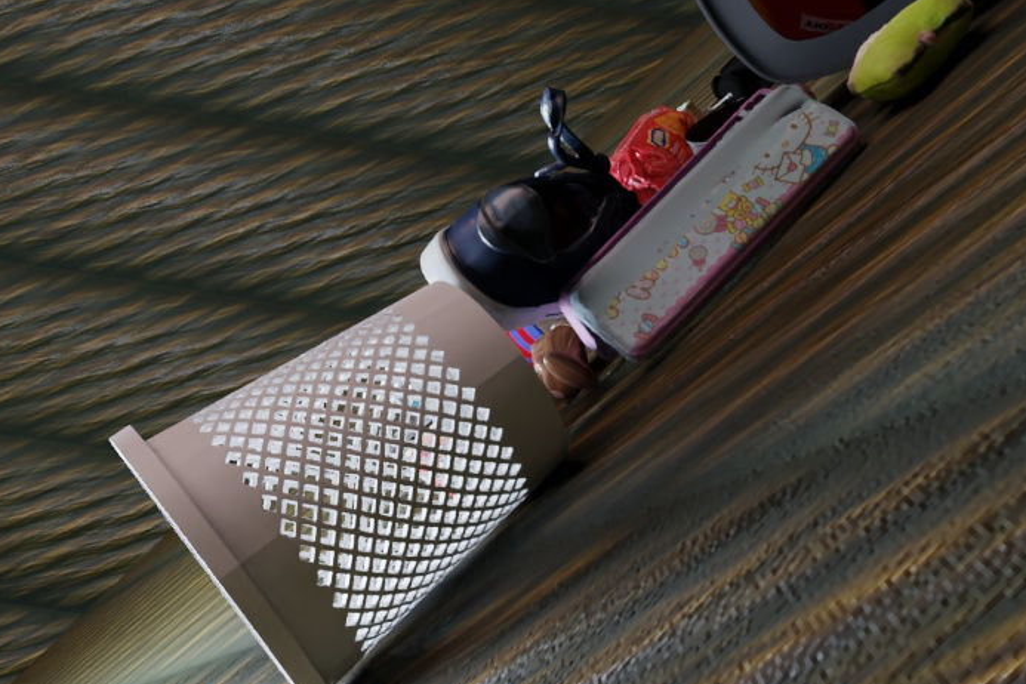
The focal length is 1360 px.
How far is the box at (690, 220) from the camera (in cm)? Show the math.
Endpoints: (588, 339), (824, 103)
Physical size ≈ 21.8 cm
Size in the image = √((824 − 588)² + (339 − 103)²) = 334 px
Depth = focal length × physical size ÷ size in the image = 1360 × 21.8 ÷ 334 = 88.8 cm
